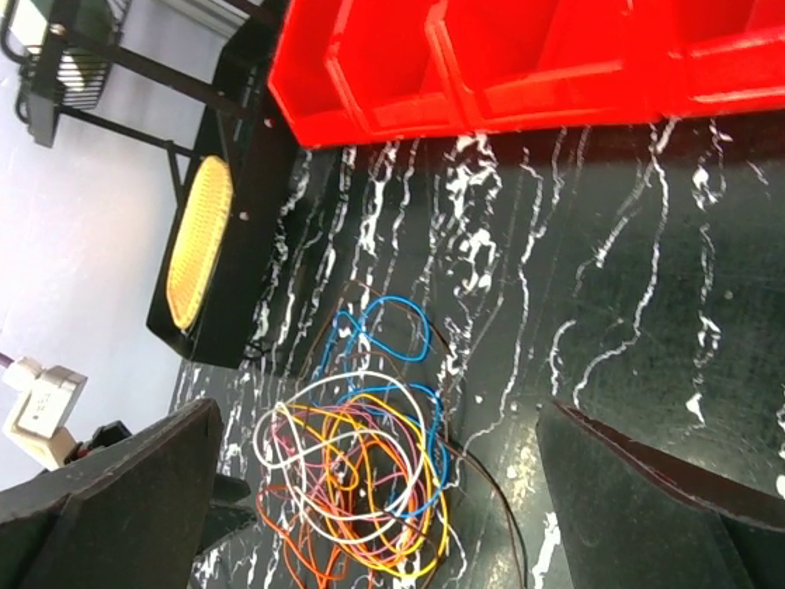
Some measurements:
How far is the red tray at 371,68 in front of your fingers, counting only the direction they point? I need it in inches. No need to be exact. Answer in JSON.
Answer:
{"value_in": 13}
